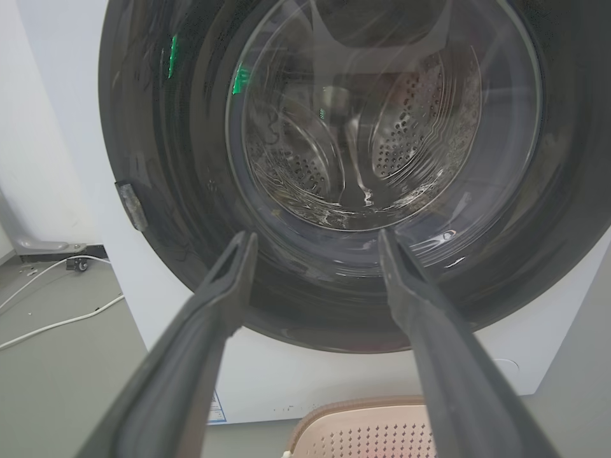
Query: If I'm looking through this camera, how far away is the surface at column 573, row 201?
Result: 0.292 m
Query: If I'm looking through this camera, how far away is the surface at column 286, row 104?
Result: 0.322 m
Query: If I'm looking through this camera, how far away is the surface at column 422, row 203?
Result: 0.389 m
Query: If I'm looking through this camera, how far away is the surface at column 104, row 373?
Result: 0.680 m
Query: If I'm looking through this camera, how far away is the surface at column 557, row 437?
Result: 0.484 m
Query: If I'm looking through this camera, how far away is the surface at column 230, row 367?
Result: 0.452 m
